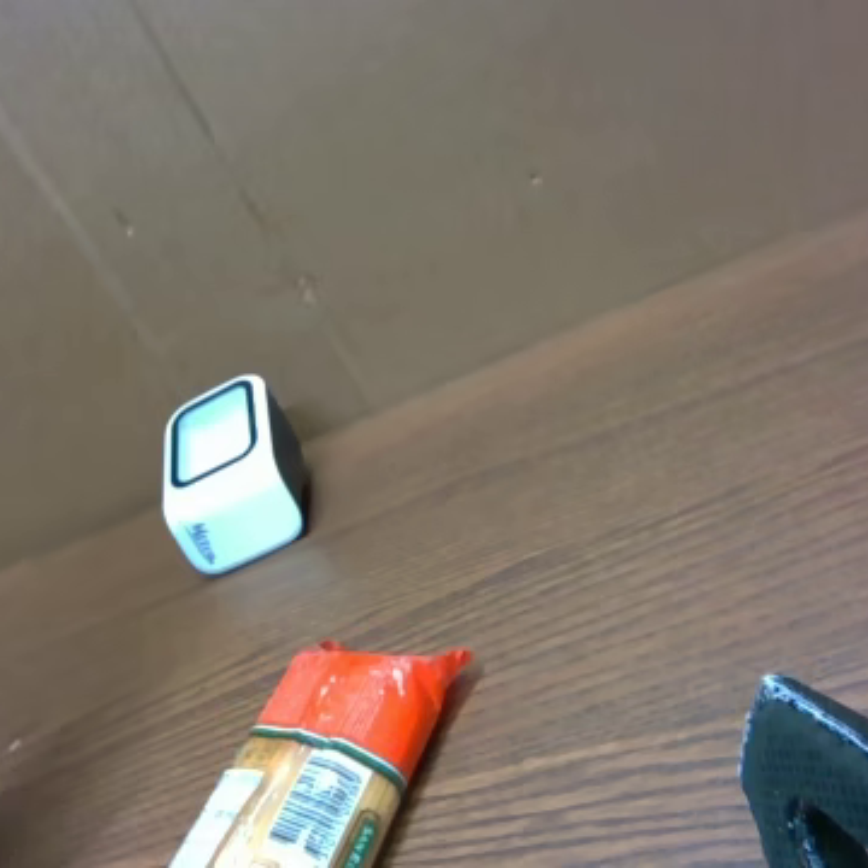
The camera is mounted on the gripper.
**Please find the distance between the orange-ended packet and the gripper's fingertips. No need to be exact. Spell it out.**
Twenty-three centimetres.

